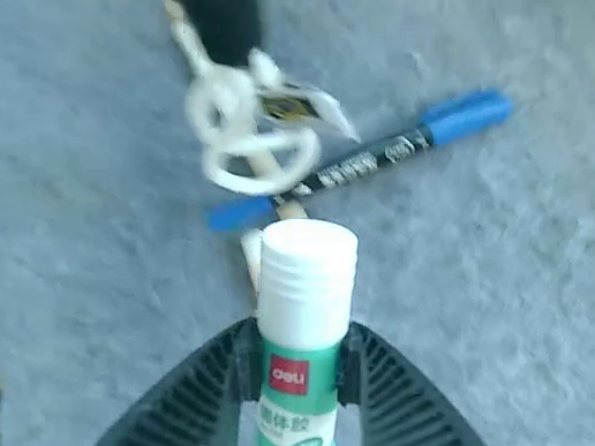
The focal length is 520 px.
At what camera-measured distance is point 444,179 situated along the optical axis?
0.23 meters

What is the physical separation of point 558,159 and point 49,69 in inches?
9.45

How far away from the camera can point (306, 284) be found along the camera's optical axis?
0.11 m

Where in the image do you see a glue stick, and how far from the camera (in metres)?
(307, 288), 0.109 metres

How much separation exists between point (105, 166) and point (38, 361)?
0.302ft

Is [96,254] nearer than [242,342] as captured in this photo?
No

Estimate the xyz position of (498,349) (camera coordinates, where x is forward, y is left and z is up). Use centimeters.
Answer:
(22.4, -8.8, -5.6)

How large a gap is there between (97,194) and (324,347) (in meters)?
0.17

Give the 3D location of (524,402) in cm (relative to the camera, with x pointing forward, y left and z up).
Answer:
(22.0, -9.8, -7.8)

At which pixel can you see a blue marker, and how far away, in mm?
[373, 159], 233 mm

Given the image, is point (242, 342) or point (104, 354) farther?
point (104, 354)

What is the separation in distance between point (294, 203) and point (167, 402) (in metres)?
0.14

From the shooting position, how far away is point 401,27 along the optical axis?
24.4 cm

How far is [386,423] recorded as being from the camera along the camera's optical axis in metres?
0.09

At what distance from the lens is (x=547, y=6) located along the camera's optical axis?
0.790ft

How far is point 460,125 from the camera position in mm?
227

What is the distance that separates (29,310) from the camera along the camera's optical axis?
0.24m

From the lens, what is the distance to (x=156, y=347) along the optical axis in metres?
0.23
